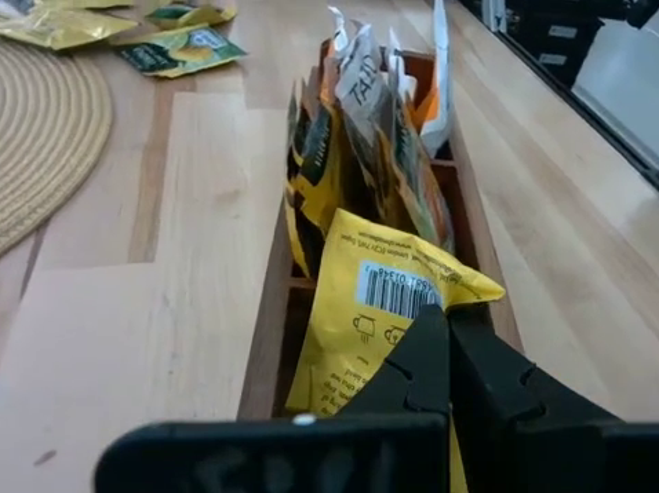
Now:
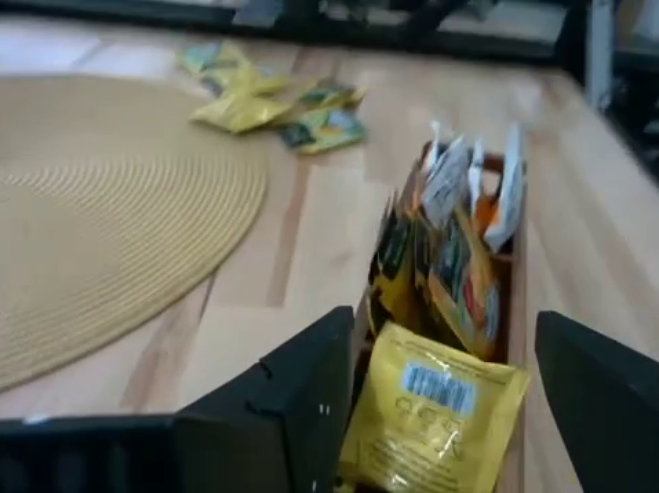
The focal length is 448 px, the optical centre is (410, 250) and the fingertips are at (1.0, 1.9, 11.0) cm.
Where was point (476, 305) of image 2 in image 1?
[433, 208]
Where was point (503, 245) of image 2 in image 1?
[440, 150]
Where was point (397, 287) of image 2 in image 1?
[323, 194]
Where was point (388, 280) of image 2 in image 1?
[310, 184]
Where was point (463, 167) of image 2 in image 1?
[378, 60]
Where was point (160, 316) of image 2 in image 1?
out of view
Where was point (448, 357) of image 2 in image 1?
[416, 249]
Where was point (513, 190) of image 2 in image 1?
[445, 84]
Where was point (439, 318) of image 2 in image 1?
[398, 218]
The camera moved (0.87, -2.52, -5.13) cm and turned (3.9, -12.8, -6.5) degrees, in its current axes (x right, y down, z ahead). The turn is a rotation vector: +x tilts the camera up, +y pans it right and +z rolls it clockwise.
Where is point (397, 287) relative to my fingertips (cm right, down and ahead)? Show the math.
Match in image 1: (323, 194)
Lens distortion: small
Without the rotation = (323, 194) rotated by (-3.9, 12.8, 6.5) degrees = (429, 222)
Parallax in y = 222 − 287 = -65 px
Pixels from centre = 222 − 250 = -28 px
Depth = (focal length × move down − pixels from centre × move ahead) / parallax = (448 × (-2.52) − (-28) × (-5.13)) / (-65) = (-1128.96 − 143.64) / (-65) = -1272.6 / (-65) = 19.6 cm
Right of the camera = (x − centre x) × depth / focal length = (397 − 410) × 19.6 / 448 = -0.6 cm
Down from the camera = (y − centre y) × depth / focal length = (287 − 250) × 19.6 / 448 = 1.6 cm
Offset = (right, down, depth) − fingertips = (-0.6, 1.6, 19.6) − (1.0, 1.9, 11.0) = (-1.6, -0.3, 8.6) cm
Between the fingers? no
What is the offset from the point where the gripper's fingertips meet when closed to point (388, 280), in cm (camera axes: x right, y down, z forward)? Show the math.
Match in image 1: (310, 184)
Lens distortion: small
Without the rotation = (310, 184) rotated by (-3.9, 12.8, 6.5) degrees = (418, 211)
Parallax in y = 211 − 280 = -69 px
Pixels from centre = 211 − 250 = -39 px
Depth = (focal length × move down − pixels from centre × move ahead) / parallax = (448 × (-2.52) − (-39) × (-5.13)) / (-69) = (-1128.96 − 200.07) / (-69) = -1329.03 / (-69) = 19.3 cm
Right of the camera = (x − centre x) × depth / focal length = (388 − 410) × 19.3 / 448 = -0.9 cm
Down from the camera = (y − centre y) × depth / focal length = (280 − 250) × 19.3 / 448 = 1.3 cm
Offset = (right, down, depth) − fingertips = (-0.9, 1.3, 19.3) − (1.0, 1.9, 11.0) = (-1.9, -0.6, 8.3) cm
Between the fingers? no
